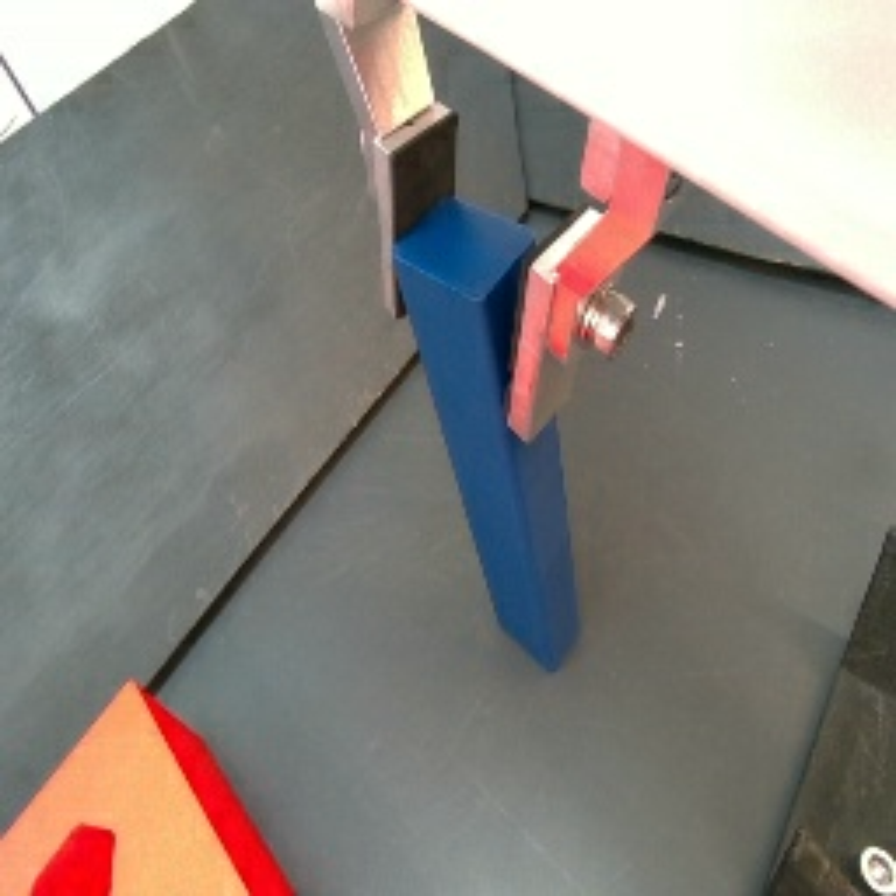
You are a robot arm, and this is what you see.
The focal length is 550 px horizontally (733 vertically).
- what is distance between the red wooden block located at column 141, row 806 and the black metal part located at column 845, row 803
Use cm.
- roughly 23.6 centimeters
